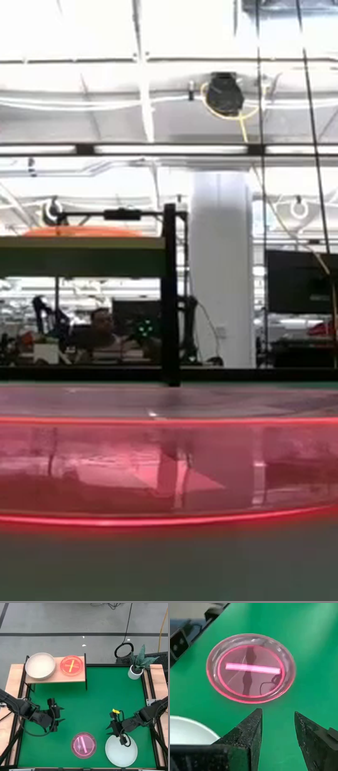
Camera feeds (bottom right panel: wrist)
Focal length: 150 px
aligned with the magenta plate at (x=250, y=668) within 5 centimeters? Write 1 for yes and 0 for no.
1

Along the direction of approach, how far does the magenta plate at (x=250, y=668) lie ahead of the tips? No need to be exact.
18 centimeters

